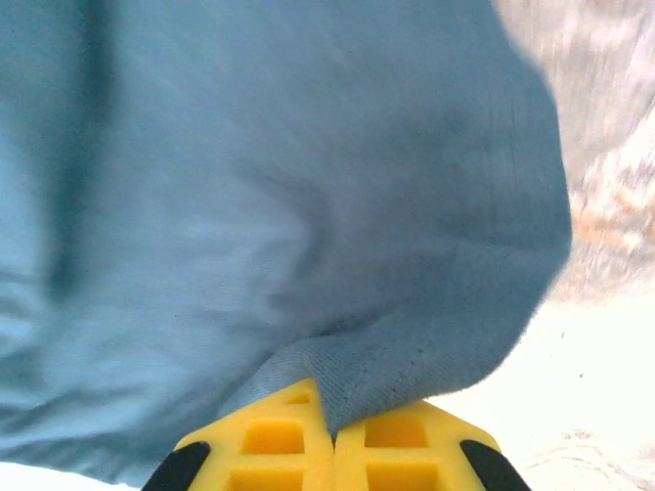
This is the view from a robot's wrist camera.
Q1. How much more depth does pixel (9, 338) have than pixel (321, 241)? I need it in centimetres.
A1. About 2.4 cm.

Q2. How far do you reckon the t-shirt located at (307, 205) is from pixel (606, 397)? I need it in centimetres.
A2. About 13.3 cm.

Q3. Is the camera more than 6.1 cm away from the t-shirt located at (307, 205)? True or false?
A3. True.

